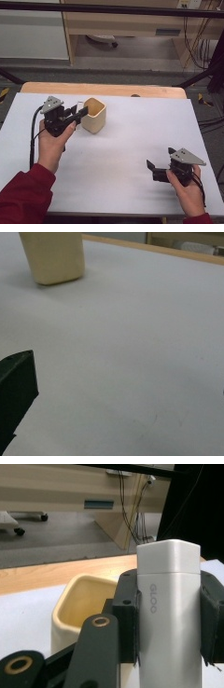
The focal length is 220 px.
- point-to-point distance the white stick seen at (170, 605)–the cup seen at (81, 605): 0.2 m
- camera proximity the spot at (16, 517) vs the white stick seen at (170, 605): the white stick seen at (170, 605)
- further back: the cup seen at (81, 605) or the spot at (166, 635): the cup seen at (81, 605)
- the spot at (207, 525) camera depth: 1.4 m
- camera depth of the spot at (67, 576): 0.4 m
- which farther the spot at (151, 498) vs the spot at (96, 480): the spot at (151, 498)
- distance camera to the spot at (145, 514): 1.8 m
